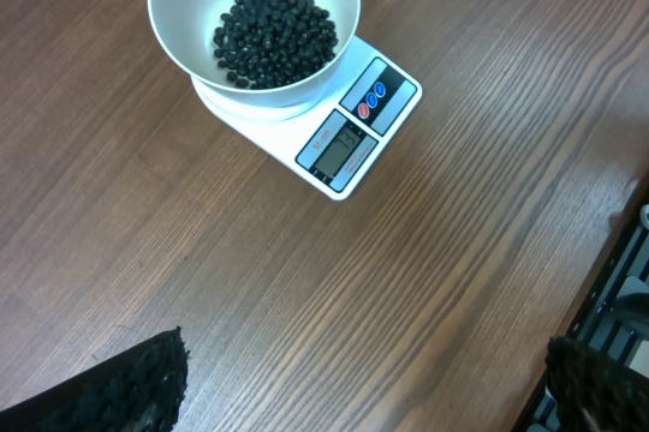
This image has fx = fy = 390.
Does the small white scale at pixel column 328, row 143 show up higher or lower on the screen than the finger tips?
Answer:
Higher.
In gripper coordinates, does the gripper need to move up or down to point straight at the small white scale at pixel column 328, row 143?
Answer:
Down.
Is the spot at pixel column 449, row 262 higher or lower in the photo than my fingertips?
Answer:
Higher.
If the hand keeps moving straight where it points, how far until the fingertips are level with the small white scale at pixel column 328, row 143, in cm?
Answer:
30.2 centimeters.
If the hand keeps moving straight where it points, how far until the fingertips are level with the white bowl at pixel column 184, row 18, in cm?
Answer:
30.8 centimeters.
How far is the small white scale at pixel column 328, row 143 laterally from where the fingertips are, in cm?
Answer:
Left by 4.6 centimeters.
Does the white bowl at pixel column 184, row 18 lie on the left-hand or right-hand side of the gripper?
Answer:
Left.
